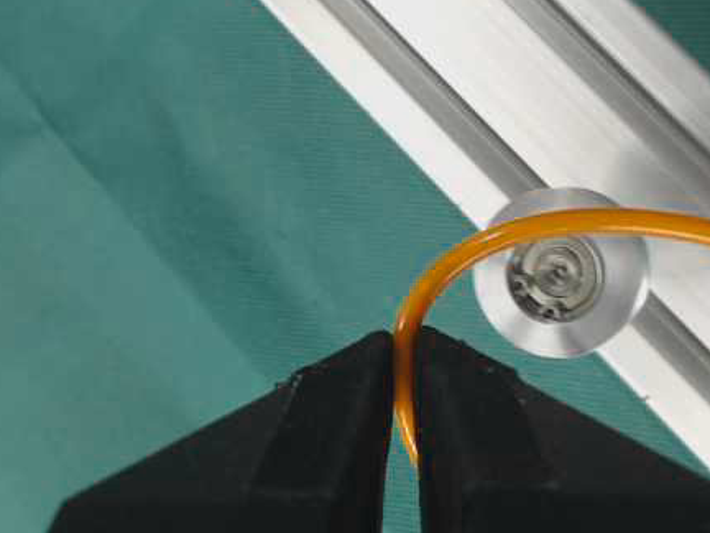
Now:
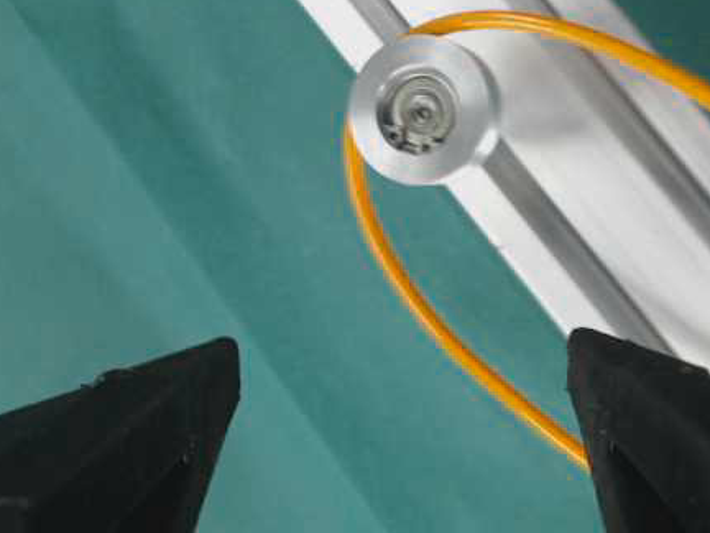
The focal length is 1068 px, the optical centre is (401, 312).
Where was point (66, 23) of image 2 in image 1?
[127, 164]
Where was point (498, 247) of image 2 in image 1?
[644, 398]
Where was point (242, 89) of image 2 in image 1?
[327, 225]
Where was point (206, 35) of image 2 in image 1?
[282, 168]
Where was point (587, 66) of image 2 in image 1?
out of view
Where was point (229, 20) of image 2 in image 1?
[306, 151]
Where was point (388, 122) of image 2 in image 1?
[521, 289]
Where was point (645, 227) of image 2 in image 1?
out of view
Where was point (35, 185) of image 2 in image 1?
[106, 338]
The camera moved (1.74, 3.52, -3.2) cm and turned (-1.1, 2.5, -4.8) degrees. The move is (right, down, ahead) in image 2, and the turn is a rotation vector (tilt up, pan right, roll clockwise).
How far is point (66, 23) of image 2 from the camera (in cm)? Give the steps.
Match in image 1: (127, 164)
Lens distortion: small
With the camera's turn undone = (127, 164) rotated by (1.1, -2.5, 4.8) degrees = (90, 116)
Disparity in y = 116 - 23 = 93 px
Pixels from centre = 116 - 312 = -196 px
Depth = (focal length · move down - pixels from centre · move ahead) / disparity = (1068 · 3.52 - (-196) · (-3.2)) / 93 = (3759.36 - 627.2) / 93 = 3132.16 / 93 = 33.7 cm
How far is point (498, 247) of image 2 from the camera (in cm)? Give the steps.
Match in image 1: (644, 398)
Lens distortion: small
With the camera's turn undone = (644, 398) rotated by (1.1, -2.5, 4.8) degrees = (588, 395)
Disparity in y = 395 - 247 = 148 px
Pixels from centre = 395 - 312 = 83 px
Depth = (focal length · move down - pixels from centre · move ahead) / disparity = (1068 · 3.52 - 83 · (-3.2)) / 148 = (3759.36 - (-265.6)) / 148 = 4024.96 / 148 = 27.2 cm
